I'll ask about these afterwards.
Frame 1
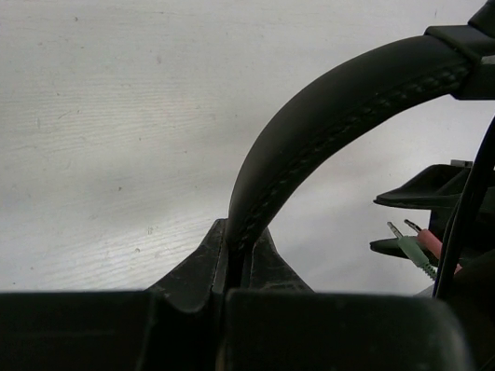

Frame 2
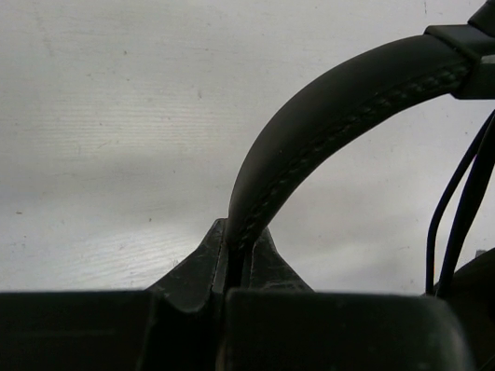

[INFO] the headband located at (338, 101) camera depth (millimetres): 93
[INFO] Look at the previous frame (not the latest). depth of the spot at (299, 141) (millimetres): 96
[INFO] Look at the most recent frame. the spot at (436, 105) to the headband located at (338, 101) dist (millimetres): 476
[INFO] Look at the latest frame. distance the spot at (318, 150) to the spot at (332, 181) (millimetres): 324
